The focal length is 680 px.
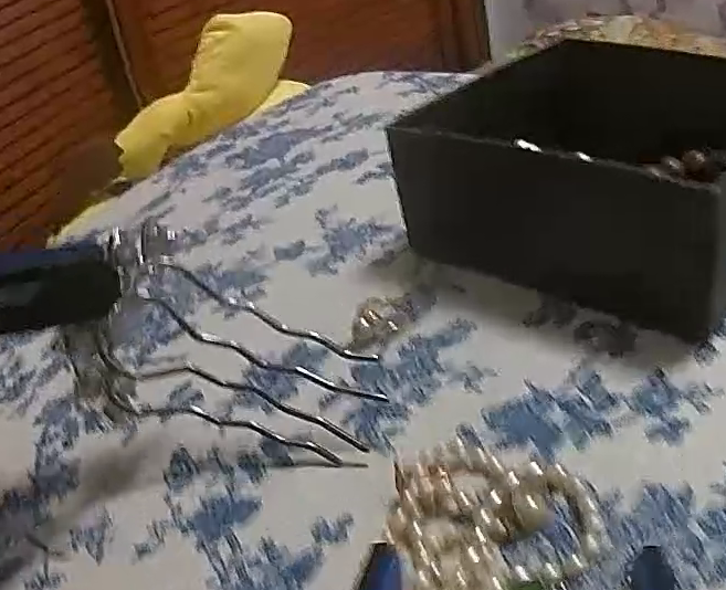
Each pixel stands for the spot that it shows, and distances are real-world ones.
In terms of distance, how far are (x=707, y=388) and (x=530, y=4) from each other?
2317 mm

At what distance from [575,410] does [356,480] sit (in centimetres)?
6.6

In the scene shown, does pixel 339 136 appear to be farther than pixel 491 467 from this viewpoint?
Yes

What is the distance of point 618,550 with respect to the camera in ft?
0.48

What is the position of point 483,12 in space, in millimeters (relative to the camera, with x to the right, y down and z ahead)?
(374, -1002, 2232)

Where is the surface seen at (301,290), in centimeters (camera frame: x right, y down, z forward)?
(-2.5, -0.2, 27.9)

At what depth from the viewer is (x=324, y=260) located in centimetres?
29.4

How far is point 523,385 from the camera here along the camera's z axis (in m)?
0.20

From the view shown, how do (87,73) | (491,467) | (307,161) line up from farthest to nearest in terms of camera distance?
(87,73)
(307,161)
(491,467)

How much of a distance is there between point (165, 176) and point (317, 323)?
24.4 cm

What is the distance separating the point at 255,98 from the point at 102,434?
1.837 feet

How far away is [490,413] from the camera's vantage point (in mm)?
195

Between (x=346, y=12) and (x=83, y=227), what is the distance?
0.88 m

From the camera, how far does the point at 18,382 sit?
0.940 feet

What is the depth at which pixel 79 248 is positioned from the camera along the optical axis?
18.3 cm

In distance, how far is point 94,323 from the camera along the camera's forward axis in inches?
7.24

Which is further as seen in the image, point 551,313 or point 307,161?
point 307,161

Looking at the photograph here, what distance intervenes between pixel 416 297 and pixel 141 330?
12.3cm

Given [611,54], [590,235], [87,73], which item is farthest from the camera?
[87,73]

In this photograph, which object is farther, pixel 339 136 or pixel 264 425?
pixel 339 136

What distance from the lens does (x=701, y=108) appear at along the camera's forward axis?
0.27 metres

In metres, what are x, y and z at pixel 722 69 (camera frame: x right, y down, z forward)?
(0.147, -0.103, 0.253)

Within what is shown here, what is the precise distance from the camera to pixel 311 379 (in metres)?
0.23
